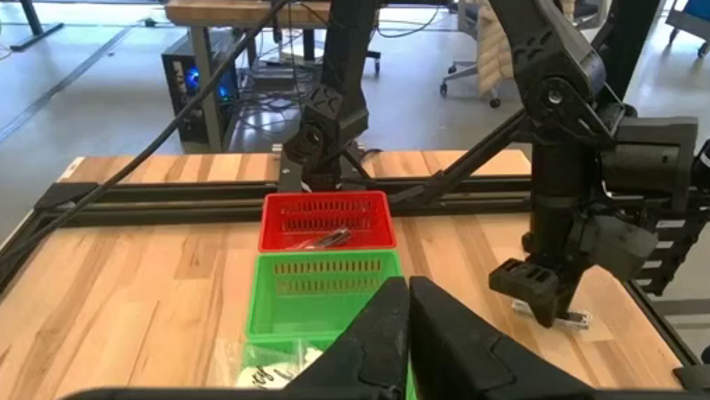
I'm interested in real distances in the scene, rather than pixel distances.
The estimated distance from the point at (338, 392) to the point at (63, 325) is 54.5 centimetres.
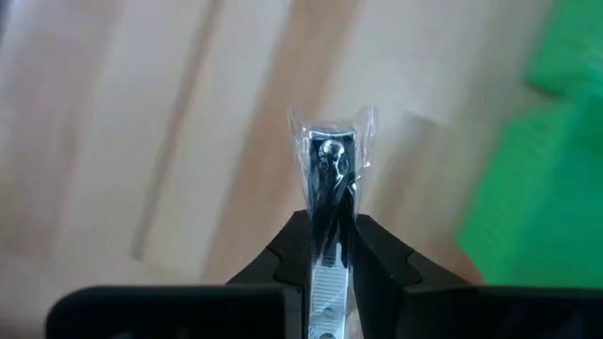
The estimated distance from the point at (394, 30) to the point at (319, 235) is 14.6 centimetres.
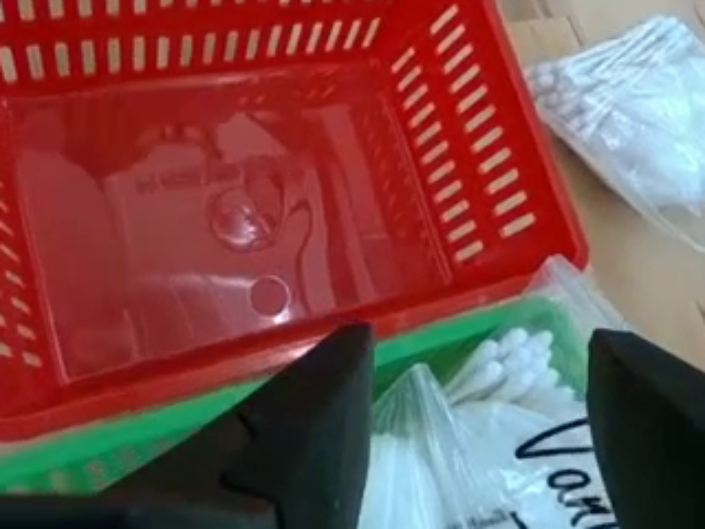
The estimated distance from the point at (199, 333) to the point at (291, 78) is 9.1 centimetres.
